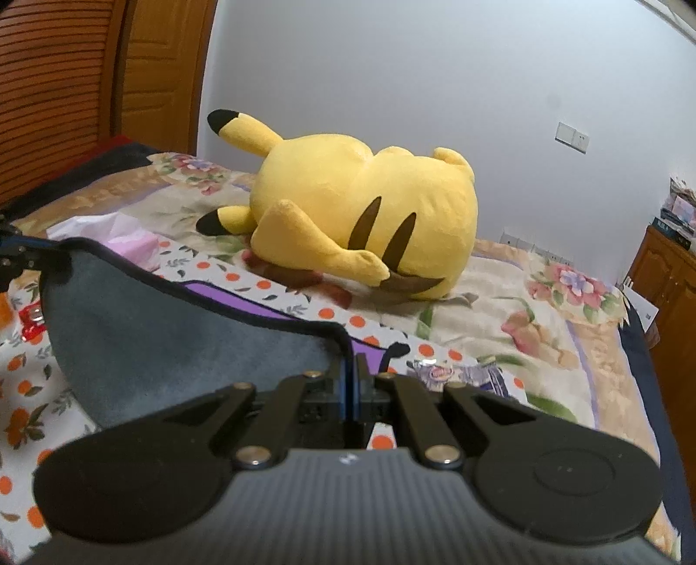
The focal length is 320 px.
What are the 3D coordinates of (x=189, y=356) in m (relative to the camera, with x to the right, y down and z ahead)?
(-0.088, 0.039, 0.160)

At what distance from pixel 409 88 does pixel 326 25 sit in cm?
55.1

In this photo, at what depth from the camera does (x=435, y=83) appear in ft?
4.03

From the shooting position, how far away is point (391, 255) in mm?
470

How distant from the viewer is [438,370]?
13.03 inches

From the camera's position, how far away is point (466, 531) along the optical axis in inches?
1.39

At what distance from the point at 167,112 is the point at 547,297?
190.5cm

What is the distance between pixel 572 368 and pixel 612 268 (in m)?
1.33

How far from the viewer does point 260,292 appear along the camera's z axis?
17.24 inches

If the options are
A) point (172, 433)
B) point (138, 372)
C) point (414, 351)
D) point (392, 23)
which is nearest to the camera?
point (172, 433)

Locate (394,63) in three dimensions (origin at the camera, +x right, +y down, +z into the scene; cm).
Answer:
(21.0, -103.6, 123.4)

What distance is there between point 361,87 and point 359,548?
1639 millimetres

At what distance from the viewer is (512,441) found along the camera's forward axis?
0.06 meters

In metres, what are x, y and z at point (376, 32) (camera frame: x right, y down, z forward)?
(0.129, -1.202, 1.176)

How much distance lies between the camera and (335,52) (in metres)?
1.28

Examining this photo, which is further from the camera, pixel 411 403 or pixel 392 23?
pixel 392 23

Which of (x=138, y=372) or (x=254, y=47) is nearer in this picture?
(x=138, y=372)

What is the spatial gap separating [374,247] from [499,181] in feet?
3.85

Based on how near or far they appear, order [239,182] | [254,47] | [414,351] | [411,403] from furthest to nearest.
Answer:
[254,47], [239,182], [414,351], [411,403]

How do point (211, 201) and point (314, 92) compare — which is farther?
point (314, 92)

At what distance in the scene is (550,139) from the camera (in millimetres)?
1158

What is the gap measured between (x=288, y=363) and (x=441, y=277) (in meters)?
0.36

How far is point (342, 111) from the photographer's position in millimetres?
1423
